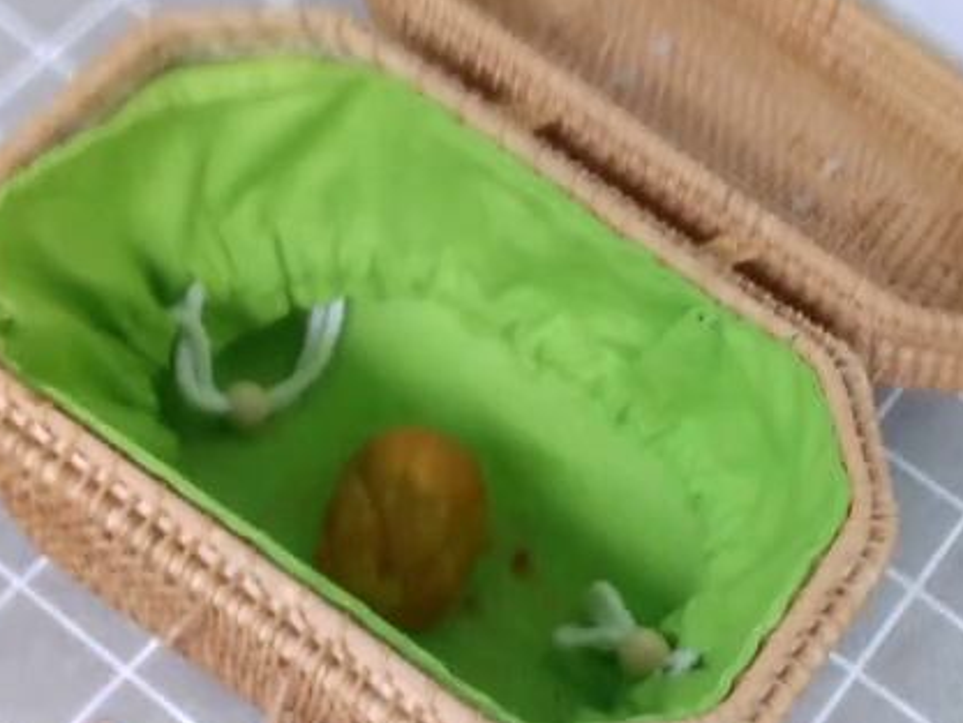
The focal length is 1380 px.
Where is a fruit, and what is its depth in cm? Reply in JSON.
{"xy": [405, 525], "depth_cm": 46.6}
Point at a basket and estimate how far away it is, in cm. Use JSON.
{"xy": [169, 567], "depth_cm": 39.6}
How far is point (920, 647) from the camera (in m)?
0.526
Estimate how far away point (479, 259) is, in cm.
51.7
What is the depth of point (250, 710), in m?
0.475
